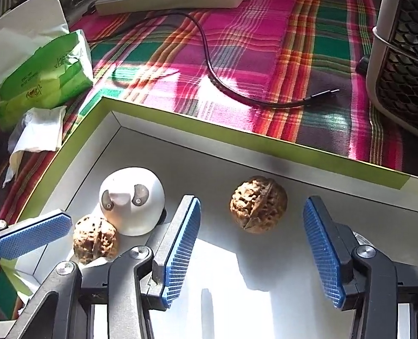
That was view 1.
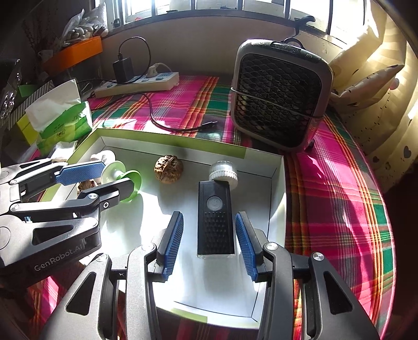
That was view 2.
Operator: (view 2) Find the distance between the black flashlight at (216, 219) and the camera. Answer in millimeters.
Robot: I'd estimate 117mm.
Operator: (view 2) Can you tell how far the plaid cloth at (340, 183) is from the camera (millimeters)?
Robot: The camera is 164mm from the plaid cloth at (340, 183).
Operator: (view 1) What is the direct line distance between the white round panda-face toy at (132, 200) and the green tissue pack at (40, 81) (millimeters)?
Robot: I'd say 176mm.
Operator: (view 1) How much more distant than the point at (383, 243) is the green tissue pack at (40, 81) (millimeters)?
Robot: Estimated 94mm.
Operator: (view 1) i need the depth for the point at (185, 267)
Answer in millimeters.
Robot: Somewhere near 96mm.
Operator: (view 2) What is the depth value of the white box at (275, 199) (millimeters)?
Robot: 135mm or so.
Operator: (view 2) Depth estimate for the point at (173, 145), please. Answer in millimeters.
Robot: About 170mm.
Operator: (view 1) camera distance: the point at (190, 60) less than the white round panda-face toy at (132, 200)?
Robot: no
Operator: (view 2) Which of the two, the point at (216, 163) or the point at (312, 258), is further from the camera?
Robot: That would be the point at (216, 163).
